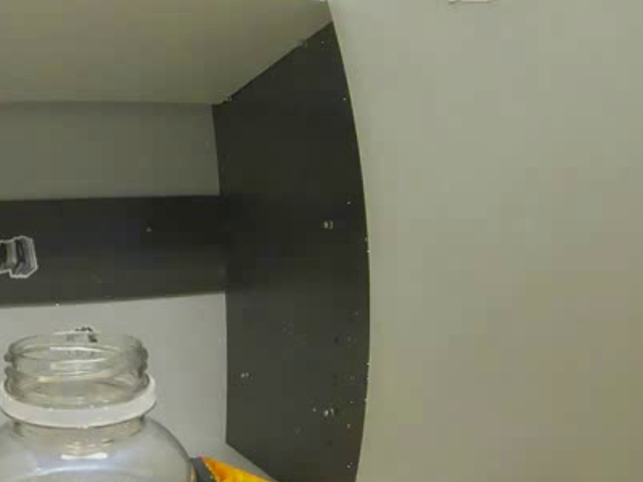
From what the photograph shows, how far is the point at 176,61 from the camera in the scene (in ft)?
1.352

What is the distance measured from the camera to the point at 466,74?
0.264 m

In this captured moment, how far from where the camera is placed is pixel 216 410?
53.7cm

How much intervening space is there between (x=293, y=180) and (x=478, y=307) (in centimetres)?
21.4

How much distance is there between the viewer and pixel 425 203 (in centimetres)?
30.3

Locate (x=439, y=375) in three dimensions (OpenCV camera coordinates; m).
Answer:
(0.075, 0.084, 0.291)

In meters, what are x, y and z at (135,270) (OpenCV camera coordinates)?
(-0.181, 0.034, 0.486)

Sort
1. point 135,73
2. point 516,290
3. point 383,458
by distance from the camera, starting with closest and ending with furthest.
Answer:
point 516,290
point 383,458
point 135,73

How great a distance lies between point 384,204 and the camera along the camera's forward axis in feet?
1.093

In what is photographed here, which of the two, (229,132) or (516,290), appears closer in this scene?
(516,290)

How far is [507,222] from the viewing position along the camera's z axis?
0.837ft

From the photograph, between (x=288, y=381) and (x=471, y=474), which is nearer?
(x=471, y=474)

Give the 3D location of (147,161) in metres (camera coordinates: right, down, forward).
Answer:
(-0.173, -0.092, 0.498)

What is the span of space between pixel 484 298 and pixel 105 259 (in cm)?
35.8

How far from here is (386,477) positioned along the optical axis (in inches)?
12.38

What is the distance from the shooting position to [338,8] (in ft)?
1.124

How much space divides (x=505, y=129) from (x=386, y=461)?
235 millimetres

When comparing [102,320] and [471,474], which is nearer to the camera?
[471,474]

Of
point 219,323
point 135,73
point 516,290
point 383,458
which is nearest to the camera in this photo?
point 516,290

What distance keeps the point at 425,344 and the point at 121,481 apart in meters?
0.228

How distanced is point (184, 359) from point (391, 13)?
0.415 m

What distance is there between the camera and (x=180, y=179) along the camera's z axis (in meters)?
0.520

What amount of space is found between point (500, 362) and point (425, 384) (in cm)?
6.0
